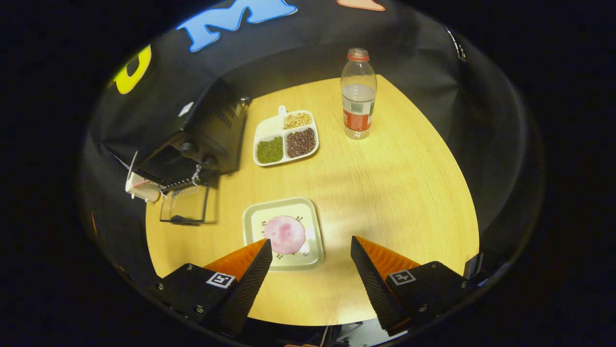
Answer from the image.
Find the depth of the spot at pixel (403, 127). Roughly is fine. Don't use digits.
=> Twelve inches
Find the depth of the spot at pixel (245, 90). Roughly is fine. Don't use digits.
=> Seventeen inches
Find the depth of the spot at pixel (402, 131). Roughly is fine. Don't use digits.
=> Twelve inches
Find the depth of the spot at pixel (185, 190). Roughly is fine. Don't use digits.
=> Fifteen inches
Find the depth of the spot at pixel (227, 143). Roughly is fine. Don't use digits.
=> Twelve inches
